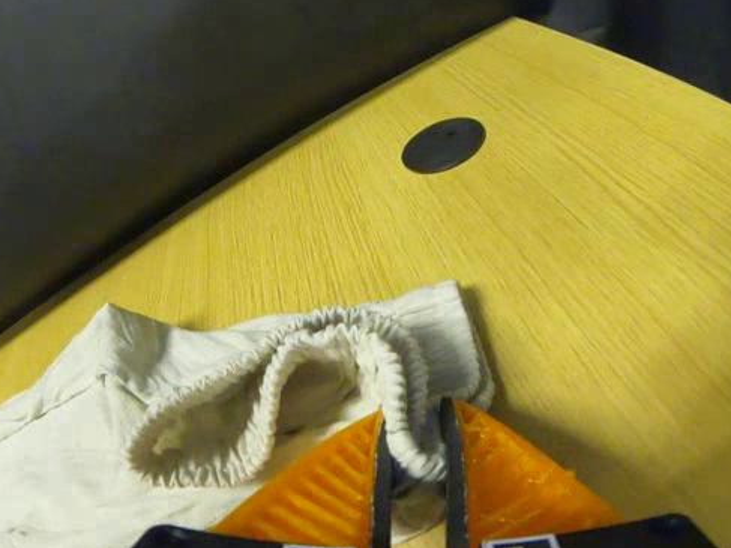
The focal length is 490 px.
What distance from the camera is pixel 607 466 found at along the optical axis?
13.0 cm

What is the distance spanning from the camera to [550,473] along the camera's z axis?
10.2cm

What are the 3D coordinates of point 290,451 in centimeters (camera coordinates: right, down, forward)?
(-2.8, 7.3, 16.3)

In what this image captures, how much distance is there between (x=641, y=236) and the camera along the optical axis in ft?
0.569

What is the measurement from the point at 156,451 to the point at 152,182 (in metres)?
0.283

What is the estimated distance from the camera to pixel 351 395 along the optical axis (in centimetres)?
16.7

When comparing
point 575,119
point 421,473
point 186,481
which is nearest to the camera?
point 421,473

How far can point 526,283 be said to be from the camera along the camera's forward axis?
0.191 meters

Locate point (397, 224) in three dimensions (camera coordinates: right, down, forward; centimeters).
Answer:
(1.7, -3.0, 25.6)

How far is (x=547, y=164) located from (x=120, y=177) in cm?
32.7

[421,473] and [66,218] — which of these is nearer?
[421,473]

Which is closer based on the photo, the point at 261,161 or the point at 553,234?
the point at 553,234

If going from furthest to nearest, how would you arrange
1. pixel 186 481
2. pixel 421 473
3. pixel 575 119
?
pixel 575 119, pixel 186 481, pixel 421 473

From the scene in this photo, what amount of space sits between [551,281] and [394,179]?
0.436ft

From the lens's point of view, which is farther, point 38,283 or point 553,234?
point 38,283

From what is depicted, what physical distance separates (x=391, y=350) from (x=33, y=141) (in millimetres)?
341

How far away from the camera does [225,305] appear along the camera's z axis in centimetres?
28.4

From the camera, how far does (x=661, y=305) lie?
153mm

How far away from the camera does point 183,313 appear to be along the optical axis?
303 millimetres

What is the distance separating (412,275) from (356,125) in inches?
7.03

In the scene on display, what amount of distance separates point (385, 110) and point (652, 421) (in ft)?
0.978

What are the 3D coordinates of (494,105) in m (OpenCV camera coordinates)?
(0.081, -0.119, 0.278)

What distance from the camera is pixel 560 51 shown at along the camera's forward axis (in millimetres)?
281
